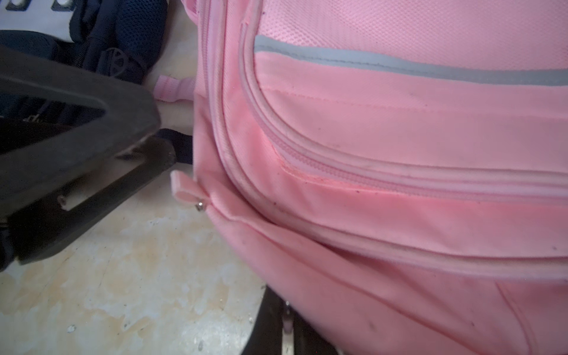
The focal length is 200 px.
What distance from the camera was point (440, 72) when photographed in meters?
0.102

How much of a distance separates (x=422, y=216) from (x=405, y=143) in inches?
1.25

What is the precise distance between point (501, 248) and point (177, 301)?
198mm

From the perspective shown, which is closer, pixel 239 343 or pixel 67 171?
pixel 67 171

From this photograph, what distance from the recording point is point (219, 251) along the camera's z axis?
0.520 feet

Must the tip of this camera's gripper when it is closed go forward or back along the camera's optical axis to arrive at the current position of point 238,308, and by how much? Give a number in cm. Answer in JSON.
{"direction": "forward", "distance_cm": 5.0}

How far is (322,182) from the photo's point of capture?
3.92 inches

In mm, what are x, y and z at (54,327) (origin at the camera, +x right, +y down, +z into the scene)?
(-186, 114, 162)

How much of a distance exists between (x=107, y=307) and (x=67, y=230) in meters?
0.097

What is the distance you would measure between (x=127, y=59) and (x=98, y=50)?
0.123 ft

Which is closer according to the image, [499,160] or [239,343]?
[499,160]

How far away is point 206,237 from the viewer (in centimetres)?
16.3

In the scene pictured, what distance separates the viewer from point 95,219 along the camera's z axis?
0.357 feet

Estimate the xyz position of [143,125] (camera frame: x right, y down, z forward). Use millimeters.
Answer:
(-56, -19, 80)

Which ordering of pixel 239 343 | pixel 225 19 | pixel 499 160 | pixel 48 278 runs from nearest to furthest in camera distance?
pixel 499 160 → pixel 225 19 → pixel 239 343 → pixel 48 278

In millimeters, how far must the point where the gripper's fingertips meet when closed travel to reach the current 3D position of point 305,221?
32

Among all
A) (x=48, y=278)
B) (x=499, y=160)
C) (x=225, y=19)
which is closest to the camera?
(x=499, y=160)

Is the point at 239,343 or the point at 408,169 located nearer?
the point at 408,169

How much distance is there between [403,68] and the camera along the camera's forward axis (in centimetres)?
10.3

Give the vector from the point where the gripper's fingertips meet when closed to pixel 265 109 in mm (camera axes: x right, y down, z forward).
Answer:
(-10, -83, 8)

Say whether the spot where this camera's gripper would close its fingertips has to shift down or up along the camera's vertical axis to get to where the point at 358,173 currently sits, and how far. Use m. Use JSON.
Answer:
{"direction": "up", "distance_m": 0.052}

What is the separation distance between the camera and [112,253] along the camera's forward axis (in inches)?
6.74

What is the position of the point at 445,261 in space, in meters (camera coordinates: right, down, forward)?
(0.071, 0.035, 0.087)

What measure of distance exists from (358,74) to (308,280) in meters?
0.097

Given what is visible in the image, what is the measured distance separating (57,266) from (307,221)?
9.13 inches

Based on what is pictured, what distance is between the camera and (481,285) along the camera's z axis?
0.090 metres

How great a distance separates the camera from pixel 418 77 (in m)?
0.102
